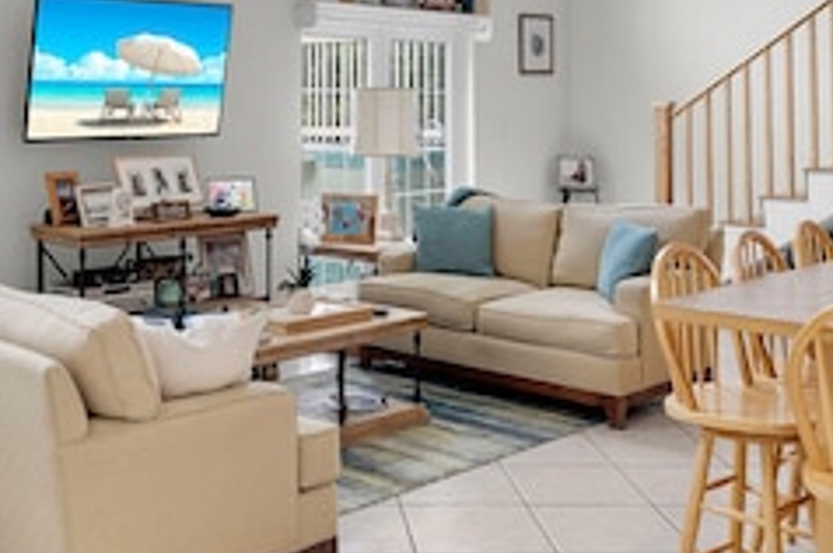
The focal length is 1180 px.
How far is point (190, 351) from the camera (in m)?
3.289
